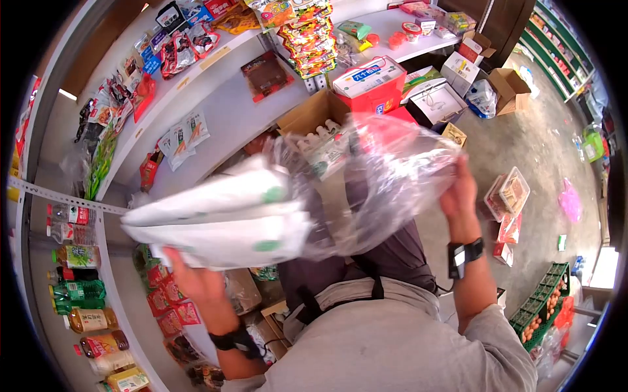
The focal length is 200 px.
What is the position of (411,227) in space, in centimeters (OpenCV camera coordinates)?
(21.8, 5.8, 42.5)

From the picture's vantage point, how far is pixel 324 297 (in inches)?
16.65

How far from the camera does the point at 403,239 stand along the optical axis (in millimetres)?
423

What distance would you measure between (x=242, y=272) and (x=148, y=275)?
20.44 inches

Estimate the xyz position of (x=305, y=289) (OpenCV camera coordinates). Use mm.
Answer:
(-26, 207, 445)

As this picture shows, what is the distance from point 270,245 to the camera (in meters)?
0.222

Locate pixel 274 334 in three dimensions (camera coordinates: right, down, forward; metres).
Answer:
(-0.180, 0.573, 0.720)

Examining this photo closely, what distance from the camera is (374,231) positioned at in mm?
415

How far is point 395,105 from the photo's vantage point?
78.2cm

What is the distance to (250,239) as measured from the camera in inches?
8.46

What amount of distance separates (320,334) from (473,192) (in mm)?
379

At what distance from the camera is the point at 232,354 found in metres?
0.267

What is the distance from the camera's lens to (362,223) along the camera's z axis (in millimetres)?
426

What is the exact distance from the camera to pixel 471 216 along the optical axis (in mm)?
296
